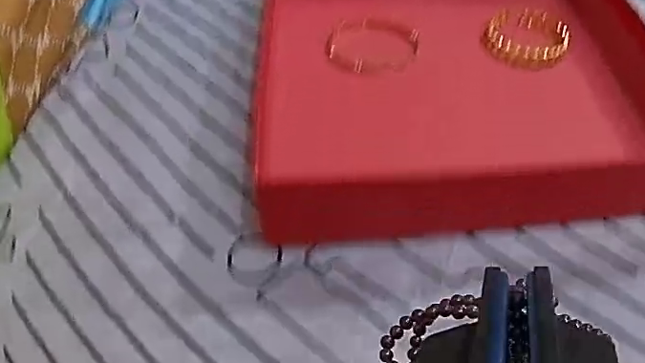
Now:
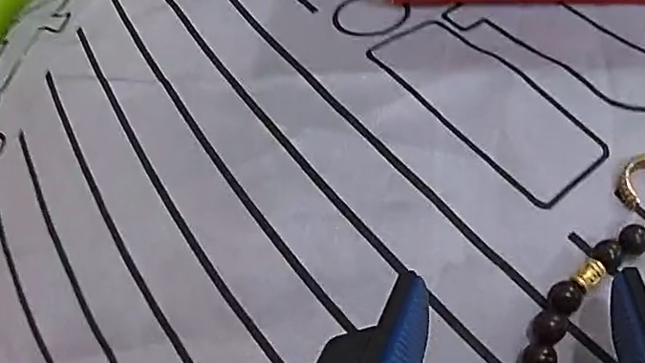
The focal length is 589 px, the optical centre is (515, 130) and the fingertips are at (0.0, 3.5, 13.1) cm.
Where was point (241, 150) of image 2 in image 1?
out of view
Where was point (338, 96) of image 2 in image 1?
[244, 328]
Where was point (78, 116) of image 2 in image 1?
[49, 337]
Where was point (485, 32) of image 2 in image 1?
[339, 271]
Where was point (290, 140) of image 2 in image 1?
out of view
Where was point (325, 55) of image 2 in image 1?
[227, 295]
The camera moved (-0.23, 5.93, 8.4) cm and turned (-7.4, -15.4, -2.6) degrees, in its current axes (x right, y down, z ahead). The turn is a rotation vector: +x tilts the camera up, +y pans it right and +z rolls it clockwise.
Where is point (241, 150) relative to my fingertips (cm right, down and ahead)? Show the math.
In image 1: out of view, so can't triangulate
Estimated depth ≈ 15.4 cm
Right of the camera ≈ -7.8 cm
Down from the camera ≈ 0.6 cm
From the fingertips = (right, down, depth) − fingertips = (-7.8, 0.6, 15.4) − (0.0, 3.5, 13.1) = (-7.8, -2.9, 2.3) cm
Would the fingertips close on that exact spot? no
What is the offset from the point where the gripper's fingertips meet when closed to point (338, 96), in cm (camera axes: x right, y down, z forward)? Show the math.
In image 1: (244, 328)
Lens distortion: too large to triangulate
Estimated depth ≈ 16.8 cm
Right of the camera ≈ -5.2 cm
Down from the camera ≈ -1.0 cm
From the fingertips = (right, down, depth) − fingertips = (-5.2, -1.0, 16.8) − (0.0, 3.5, 13.1) = (-5.2, -4.5, 3.7) cm
Would the fingertips close on that exact spot? no
